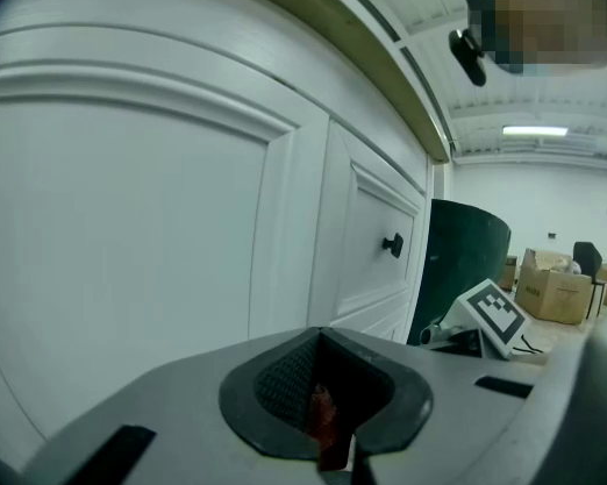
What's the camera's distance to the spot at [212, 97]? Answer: 76 mm
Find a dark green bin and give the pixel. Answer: [464, 262]
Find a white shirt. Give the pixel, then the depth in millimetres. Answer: not found
